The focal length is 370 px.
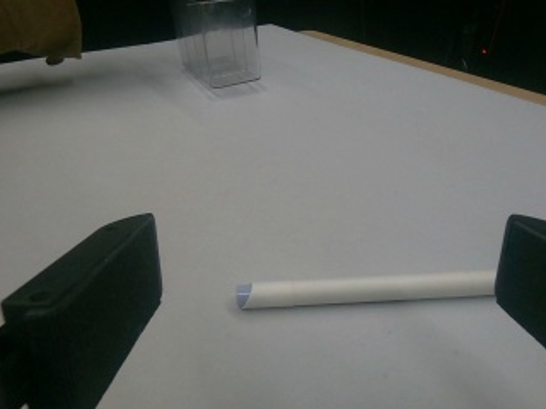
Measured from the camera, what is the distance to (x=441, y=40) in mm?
1467

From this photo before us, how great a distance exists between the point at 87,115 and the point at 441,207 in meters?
0.34

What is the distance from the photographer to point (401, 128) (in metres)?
0.35

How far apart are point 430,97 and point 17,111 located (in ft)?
1.44

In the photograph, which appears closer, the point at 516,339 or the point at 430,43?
the point at 516,339

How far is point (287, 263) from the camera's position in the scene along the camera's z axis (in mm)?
210

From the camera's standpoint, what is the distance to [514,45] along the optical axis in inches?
72.68

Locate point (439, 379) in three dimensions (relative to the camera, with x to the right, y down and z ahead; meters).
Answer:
(0.071, 0.074, 0.153)

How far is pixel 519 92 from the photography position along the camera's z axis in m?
0.48

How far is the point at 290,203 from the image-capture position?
0.26 meters

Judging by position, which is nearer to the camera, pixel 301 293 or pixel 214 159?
pixel 301 293

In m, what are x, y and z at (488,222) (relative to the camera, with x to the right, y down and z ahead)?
(0.142, 0.012, 0.237)

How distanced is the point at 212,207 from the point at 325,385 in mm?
140

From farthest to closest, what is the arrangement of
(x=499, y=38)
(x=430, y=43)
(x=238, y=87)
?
(x=499, y=38) > (x=430, y=43) > (x=238, y=87)

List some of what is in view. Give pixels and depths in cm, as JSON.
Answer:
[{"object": "tan sleeve", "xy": [4, 29], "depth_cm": 37.5}]

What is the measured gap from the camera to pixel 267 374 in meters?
0.16

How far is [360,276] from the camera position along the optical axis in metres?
0.20

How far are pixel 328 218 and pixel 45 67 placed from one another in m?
0.47
